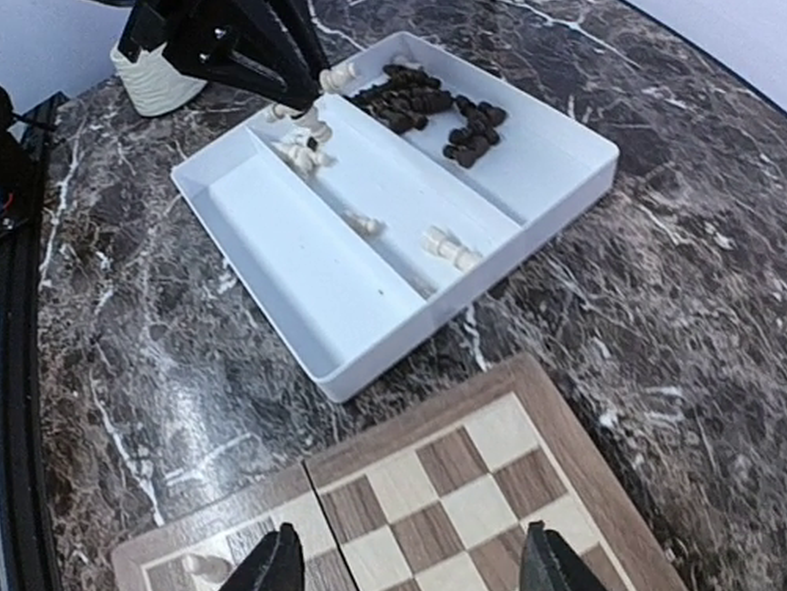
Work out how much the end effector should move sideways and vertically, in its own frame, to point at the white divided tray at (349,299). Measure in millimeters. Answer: 43 mm left and 81 mm down
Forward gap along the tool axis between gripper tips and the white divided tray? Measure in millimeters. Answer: 266 mm
